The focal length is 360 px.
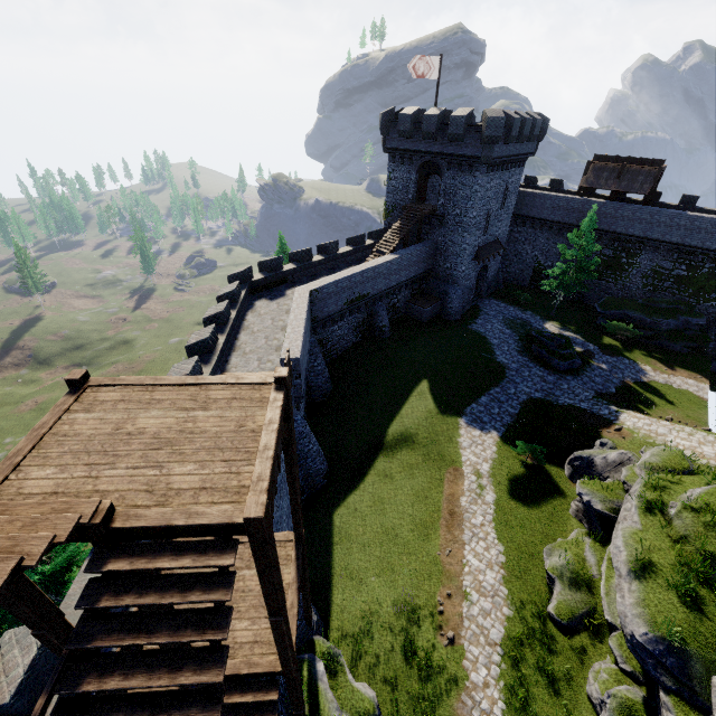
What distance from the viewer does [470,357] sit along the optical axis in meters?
29.9

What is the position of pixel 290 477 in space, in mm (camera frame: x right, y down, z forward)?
(-1640, 2886, 8672)

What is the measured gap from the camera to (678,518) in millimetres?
12812

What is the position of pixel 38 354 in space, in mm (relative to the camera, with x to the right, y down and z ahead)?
(-61561, -755, 69000)

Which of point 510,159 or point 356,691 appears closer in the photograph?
point 356,691

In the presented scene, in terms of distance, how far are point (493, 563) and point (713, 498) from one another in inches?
335

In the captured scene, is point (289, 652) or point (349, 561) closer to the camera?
point (289, 652)

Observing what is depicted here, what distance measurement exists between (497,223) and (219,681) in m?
39.6

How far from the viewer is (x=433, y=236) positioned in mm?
34781

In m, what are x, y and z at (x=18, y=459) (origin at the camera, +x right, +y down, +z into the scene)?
(-5.13, 1.53, 5.41)

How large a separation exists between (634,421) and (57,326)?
9670cm

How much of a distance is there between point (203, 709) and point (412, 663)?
514 inches

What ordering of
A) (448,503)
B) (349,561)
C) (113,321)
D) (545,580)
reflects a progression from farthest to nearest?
(113,321)
(448,503)
(349,561)
(545,580)

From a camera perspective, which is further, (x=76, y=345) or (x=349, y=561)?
(x=76, y=345)

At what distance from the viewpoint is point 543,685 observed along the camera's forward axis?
499 inches

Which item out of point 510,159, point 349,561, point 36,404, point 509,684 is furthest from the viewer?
point 36,404

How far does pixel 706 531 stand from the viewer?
12.1 m

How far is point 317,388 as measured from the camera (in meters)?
27.4

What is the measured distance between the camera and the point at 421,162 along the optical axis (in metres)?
32.5

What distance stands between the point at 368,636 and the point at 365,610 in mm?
1019

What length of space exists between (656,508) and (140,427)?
17.3 metres

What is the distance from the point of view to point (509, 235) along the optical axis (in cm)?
4356

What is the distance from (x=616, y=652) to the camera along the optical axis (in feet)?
40.4
